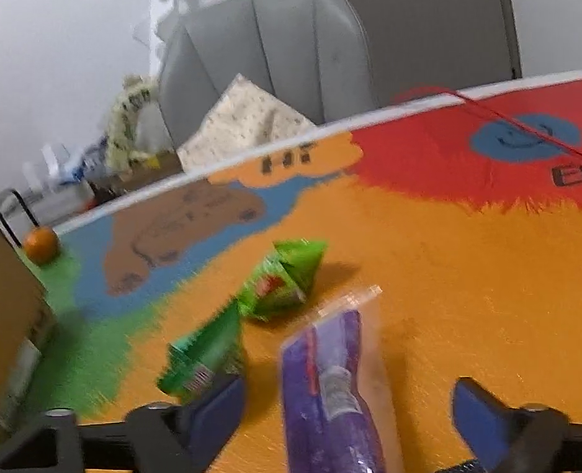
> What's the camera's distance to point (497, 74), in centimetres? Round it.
175
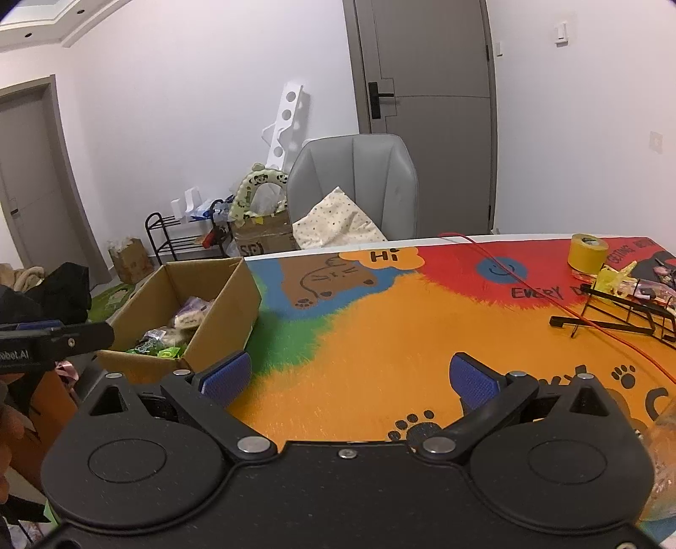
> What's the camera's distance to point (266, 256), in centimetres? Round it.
67
